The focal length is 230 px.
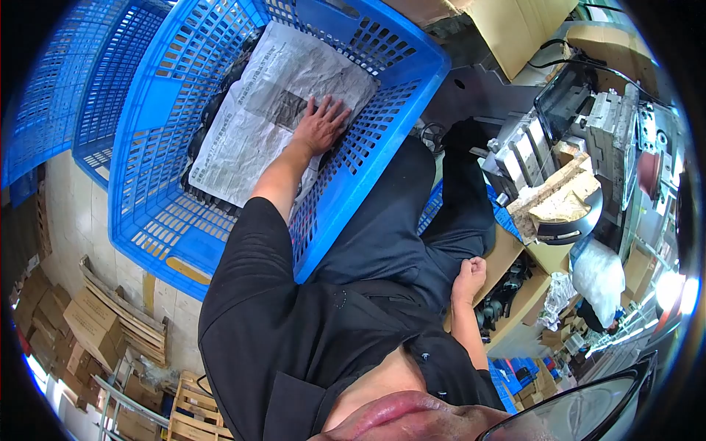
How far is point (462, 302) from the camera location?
45.9 cm

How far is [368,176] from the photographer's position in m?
0.34

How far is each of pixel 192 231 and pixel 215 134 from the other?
28.0cm

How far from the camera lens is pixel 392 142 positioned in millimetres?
321

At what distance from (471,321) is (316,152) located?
0.56m

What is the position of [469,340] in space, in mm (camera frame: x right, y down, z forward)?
(270, 258, 400)

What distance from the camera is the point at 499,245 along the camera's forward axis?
55.2 centimetres

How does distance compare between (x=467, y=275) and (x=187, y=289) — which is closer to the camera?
(x=187, y=289)

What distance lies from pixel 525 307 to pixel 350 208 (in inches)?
34.62

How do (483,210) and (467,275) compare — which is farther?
(483,210)

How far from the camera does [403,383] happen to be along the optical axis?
19.5cm

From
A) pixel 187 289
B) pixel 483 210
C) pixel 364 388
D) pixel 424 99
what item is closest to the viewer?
pixel 364 388

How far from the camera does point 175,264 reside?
1.03 metres

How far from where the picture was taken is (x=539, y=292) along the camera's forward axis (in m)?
0.64

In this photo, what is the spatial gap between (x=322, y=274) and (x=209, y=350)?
26.7cm

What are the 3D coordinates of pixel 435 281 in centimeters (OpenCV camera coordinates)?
(19.9, 13.3, 47.8)

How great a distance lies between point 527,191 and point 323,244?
1.081ft

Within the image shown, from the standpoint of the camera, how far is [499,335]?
0.72m

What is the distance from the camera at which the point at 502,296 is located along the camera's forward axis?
0.71m

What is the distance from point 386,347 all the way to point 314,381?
0.283ft

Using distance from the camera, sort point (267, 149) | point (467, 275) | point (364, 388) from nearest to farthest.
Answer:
1. point (364, 388)
2. point (467, 275)
3. point (267, 149)

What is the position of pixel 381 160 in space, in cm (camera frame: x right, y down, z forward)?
(5.0, -9.5, 33.2)

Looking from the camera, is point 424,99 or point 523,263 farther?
point 523,263
